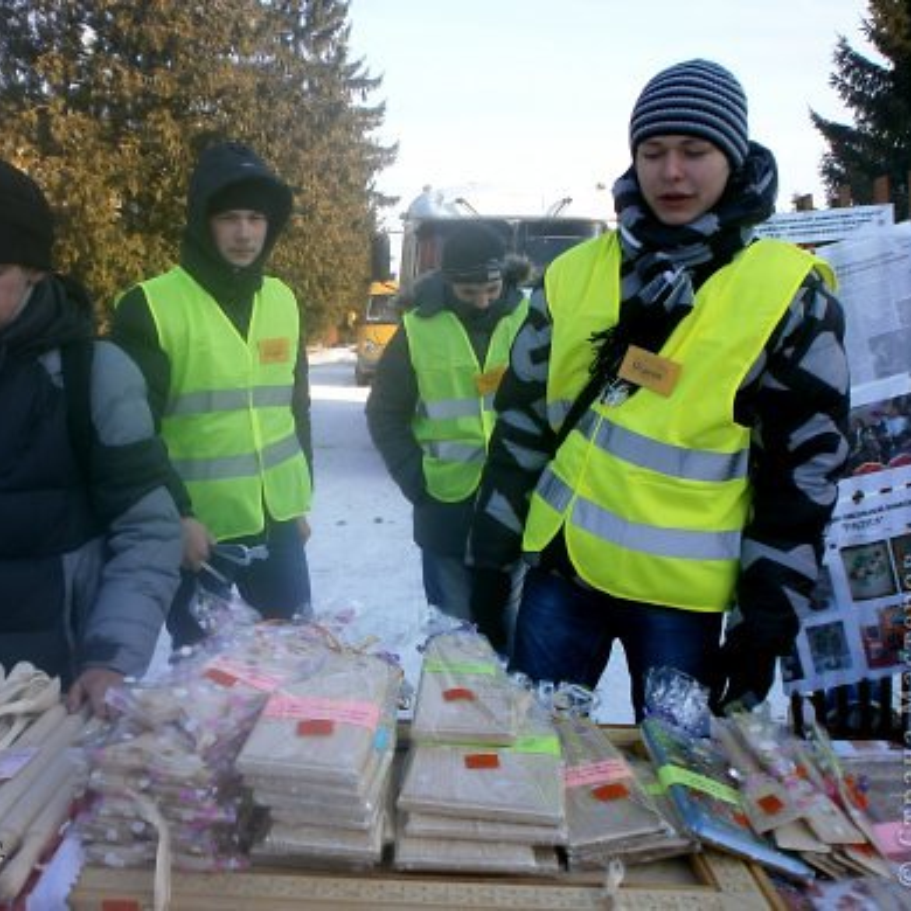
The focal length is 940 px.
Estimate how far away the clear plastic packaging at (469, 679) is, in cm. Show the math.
Edges: (466, 628), (466, 744)
Actual size ≈ 20.0 cm
Size in pixels = 744 − 628 = 116 px
Depth = focal length × actual size / size in pixels = 940 × 20.0 / 116 = 162.1 cm
